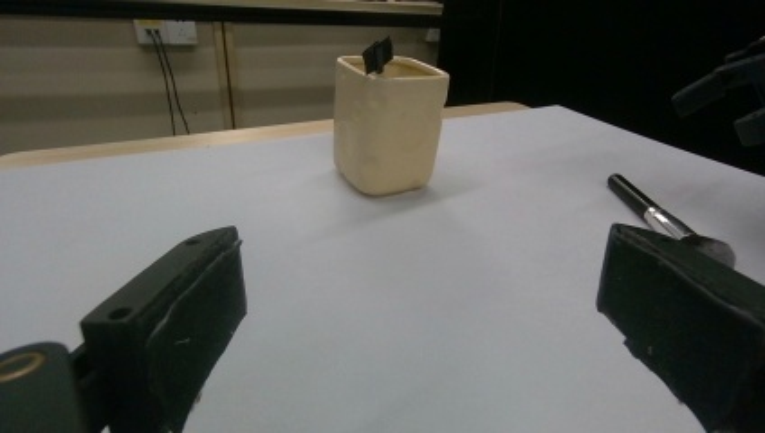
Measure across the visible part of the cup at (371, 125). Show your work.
Actual size ≈ 9.6 cm
Edges: (334, 125), (441, 125)
Size in the image = 441 − 334 = 107 px
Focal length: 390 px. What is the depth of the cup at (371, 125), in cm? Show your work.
Depth = focal length × actual size ÷ size in the image = 390 × 9.6 ÷ 107 = 35.0 cm
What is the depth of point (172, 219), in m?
0.303
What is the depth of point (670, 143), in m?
0.968
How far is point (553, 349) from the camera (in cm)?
22.8
